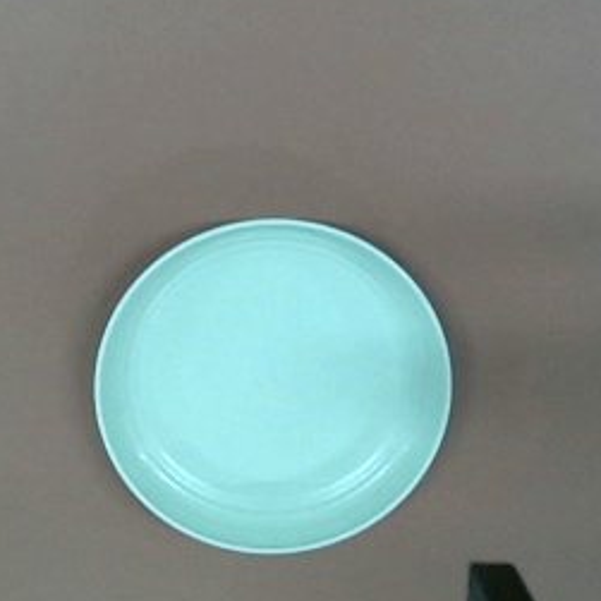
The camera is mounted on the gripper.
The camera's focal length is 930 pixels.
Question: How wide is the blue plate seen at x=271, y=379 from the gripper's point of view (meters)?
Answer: Approx. 0.197 metres

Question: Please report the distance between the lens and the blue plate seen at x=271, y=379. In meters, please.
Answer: Approx. 0.533 metres

